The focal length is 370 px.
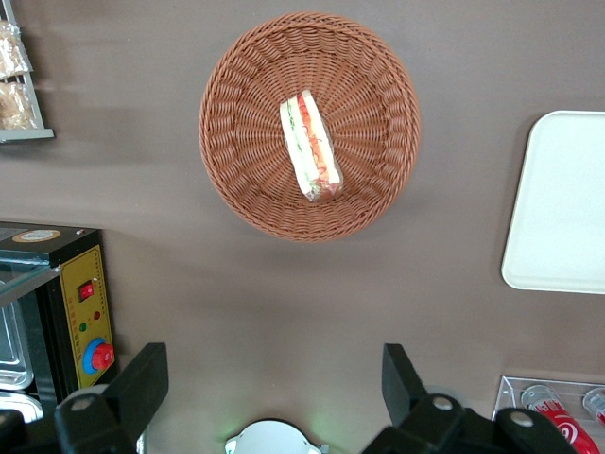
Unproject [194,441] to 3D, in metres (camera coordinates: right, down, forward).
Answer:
(-0.225, 0.424, 0.739)

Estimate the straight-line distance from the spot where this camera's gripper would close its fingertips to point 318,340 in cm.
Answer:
49.6

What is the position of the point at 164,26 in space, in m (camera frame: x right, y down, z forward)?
(-0.195, -0.283, 0.503)

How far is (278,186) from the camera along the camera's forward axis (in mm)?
548

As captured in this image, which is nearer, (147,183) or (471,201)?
(471,201)

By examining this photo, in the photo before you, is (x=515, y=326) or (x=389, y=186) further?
(x=515, y=326)

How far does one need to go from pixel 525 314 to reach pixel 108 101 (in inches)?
28.63

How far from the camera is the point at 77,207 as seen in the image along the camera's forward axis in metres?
0.60

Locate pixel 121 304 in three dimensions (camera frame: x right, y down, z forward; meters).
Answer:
(-0.327, 0.129, 0.650)

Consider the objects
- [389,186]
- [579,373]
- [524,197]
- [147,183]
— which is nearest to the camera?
[389,186]

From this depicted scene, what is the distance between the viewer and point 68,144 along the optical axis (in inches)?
22.30

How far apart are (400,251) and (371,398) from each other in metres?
0.29

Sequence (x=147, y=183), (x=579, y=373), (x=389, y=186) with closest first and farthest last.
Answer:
(x=389, y=186), (x=147, y=183), (x=579, y=373)

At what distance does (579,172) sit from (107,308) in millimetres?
773

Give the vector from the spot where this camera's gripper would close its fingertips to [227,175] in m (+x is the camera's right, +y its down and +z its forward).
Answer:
(-0.099, -0.133, 0.359)

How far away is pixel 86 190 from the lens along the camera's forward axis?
0.59 meters

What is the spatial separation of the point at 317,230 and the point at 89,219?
38.3 cm

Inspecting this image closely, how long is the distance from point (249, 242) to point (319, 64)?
28.4 cm

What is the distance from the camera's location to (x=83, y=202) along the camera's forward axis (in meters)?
0.59

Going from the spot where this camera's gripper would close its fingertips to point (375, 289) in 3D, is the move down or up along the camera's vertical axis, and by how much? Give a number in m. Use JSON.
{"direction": "down", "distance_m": 0.042}

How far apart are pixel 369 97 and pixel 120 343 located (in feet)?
2.00

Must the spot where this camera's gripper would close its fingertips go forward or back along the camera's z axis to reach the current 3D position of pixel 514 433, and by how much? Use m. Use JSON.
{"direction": "back", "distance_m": 0.073}

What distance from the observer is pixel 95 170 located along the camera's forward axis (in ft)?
1.89

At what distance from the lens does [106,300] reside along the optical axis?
24.84 inches

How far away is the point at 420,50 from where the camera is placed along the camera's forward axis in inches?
19.06

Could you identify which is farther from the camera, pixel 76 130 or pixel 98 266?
pixel 98 266

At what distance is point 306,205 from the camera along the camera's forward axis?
55.2 centimetres
